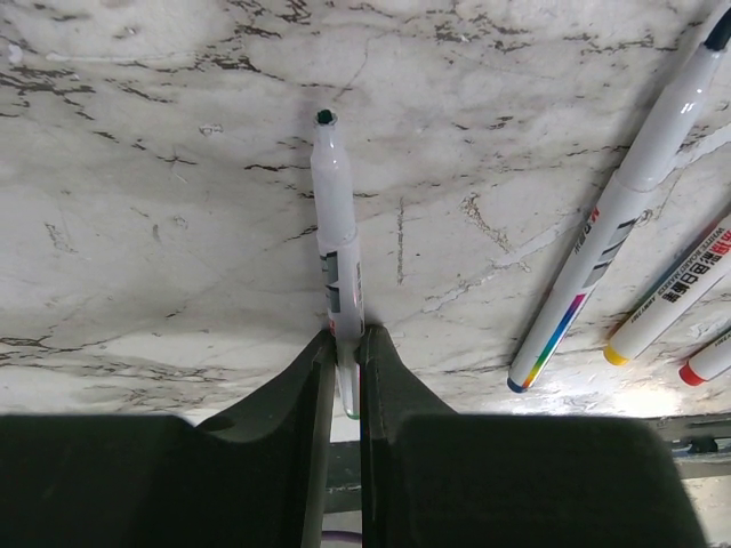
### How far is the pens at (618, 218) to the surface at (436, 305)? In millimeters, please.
Around 56 mm, point to point.

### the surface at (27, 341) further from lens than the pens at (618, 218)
Yes

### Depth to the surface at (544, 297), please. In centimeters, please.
14.3 cm or so.

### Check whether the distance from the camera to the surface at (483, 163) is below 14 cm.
Yes

